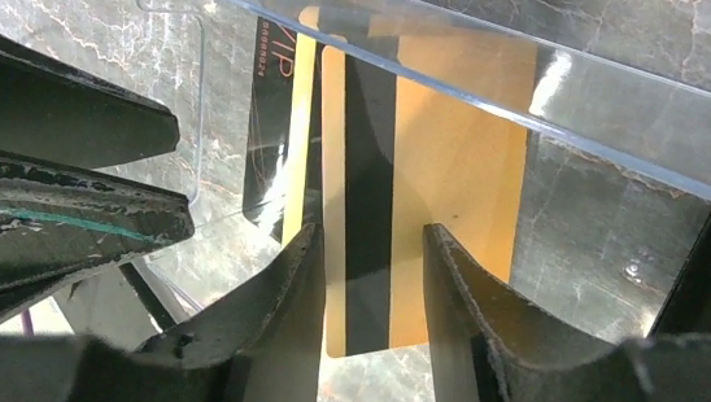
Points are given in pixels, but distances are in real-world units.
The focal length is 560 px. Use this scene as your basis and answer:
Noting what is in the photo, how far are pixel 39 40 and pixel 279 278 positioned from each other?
331 mm

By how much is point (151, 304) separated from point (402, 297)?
23.3 cm

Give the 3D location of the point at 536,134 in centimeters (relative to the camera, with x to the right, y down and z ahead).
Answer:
(4.9, -1.8, 14.9)

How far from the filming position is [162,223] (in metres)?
0.129

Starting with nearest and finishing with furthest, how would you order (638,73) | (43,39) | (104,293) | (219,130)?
(638,73)
(219,130)
(43,39)
(104,293)

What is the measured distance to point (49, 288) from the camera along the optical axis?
0.127 metres

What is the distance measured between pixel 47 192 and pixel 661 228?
0.446 ft

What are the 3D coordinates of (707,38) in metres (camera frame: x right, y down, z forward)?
(0.076, -0.035, 0.115)

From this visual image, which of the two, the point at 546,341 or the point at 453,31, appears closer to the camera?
the point at 546,341

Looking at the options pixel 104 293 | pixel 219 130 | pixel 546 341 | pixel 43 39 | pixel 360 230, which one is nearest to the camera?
pixel 546 341

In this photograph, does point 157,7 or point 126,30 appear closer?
point 157,7

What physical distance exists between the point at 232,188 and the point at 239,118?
3.4 centimetres

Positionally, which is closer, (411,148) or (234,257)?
(411,148)

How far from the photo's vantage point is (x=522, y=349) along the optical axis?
69 millimetres

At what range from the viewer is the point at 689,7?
0.116 meters

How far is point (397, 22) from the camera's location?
134 millimetres

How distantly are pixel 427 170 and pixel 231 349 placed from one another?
86 mm

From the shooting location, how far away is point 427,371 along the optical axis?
0.664 ft

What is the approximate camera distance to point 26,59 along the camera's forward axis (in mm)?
126

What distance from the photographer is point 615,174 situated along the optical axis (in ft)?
0.450

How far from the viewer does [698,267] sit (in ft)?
0.420

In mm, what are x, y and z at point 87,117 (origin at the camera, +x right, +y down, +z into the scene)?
(-65, -21, 139)

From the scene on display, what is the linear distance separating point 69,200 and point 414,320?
9.6 cm
